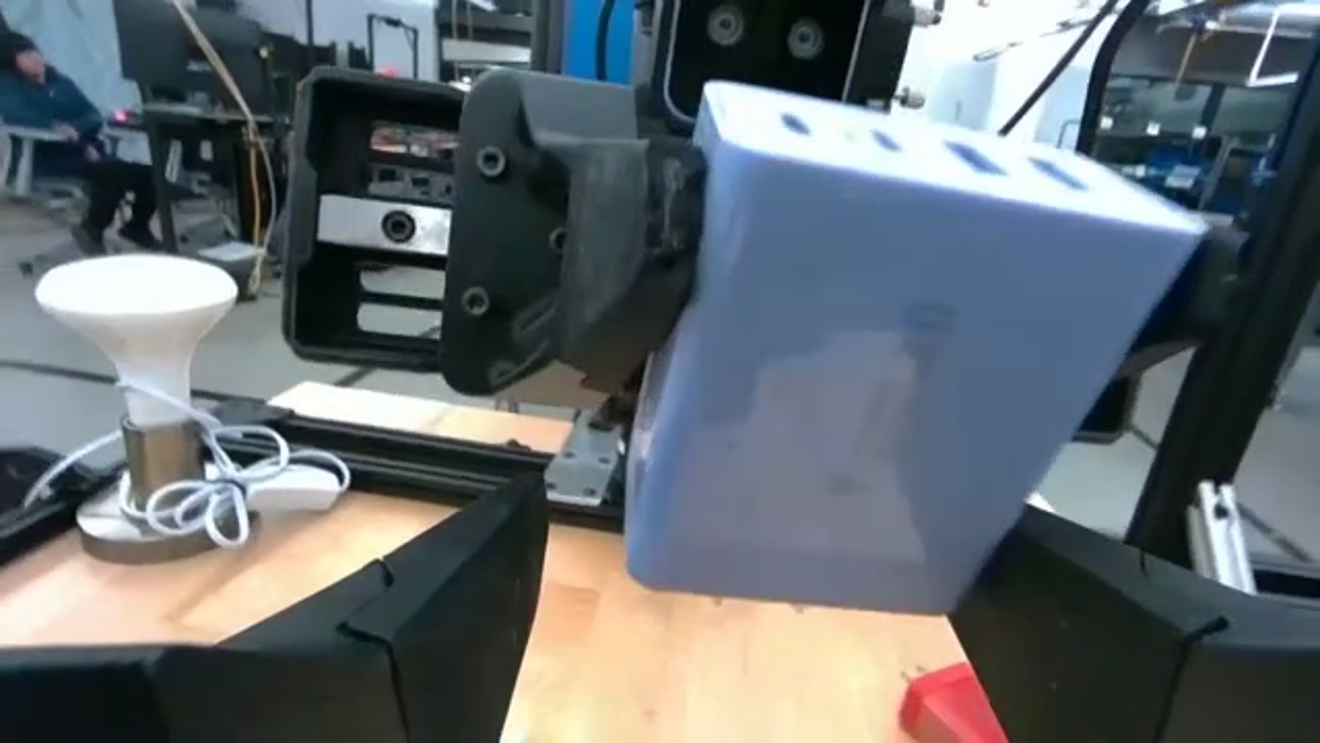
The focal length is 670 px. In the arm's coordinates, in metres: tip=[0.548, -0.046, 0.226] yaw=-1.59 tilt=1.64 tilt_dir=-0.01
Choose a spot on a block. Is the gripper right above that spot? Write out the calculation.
Block: at (887, 353)
Where the gripper would land: below the picture
Offset right in the picture ≈ 0.010 m
Offset up in the picture ≈ -0.034 m, ignoring height (the point only appears above the landing spot because of the viewpoint)
Picture right, in the arm's axes = (cos(yaw), sin(yaw)) = (cos(-1.59), sin(-1.59)) = (-0.019, -1.000)
Picture up, in the arm's axes = (-sin(yaw), cos(yaw)) = (1.000, -0.019)
Move = offset right × picture right + offset up × picture up = 0.010 × (-0.019, -1.000) + (-0.034) × (1.000, -0.019) = (-0.034, -0.009) m
Goal = tip + move = (0.548, -0.046) + (-0.034, -0.009) = (0.514, -0.055) m
Distance to move = √((-0.034)² + (-0.009)²) = 0.035 m
Lined up (within 0.02 m)? 0.035 ≥ 0.02, so no
